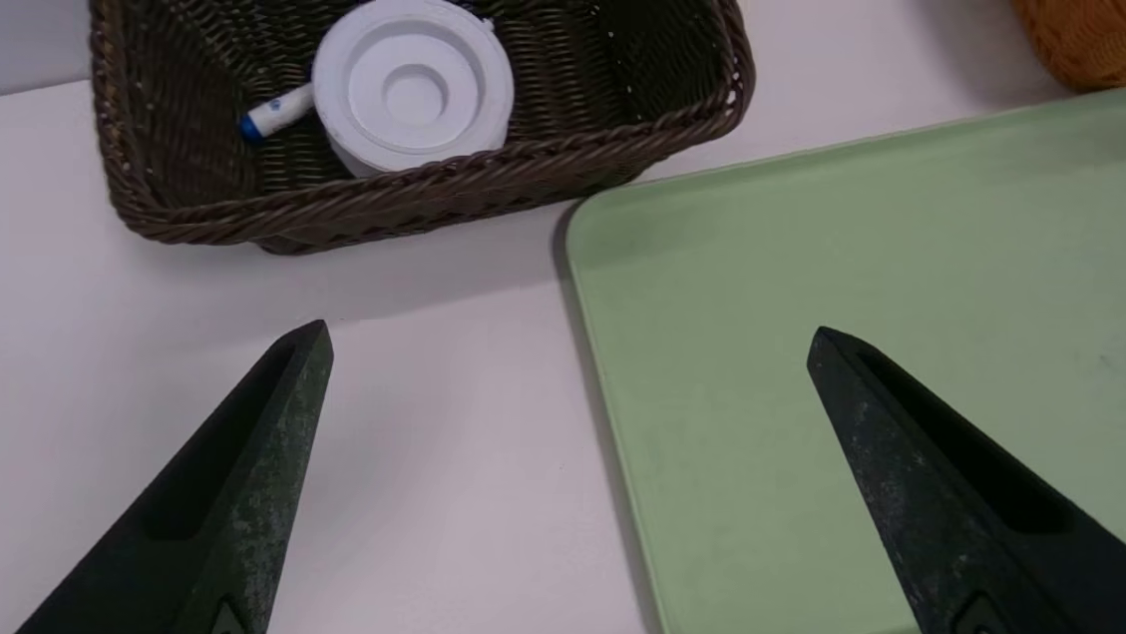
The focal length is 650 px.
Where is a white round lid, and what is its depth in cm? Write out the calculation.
Position in the image: (410, 85)
Edges: (314, 100), (508, 59)
Apparent span = sqrt((508 - 314)**2 + (100 - 59)**2) = 198 px
Real span ~ 10.8 cm
Distance from the camera = focal length * real span / apparent span = 650 * 10.8 / 198 = 35.5 cm
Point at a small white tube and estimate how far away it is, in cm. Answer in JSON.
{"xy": [276, 109], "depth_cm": 37.6}
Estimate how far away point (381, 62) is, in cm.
35.2
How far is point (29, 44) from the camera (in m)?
0.397
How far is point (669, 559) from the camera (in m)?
0.323
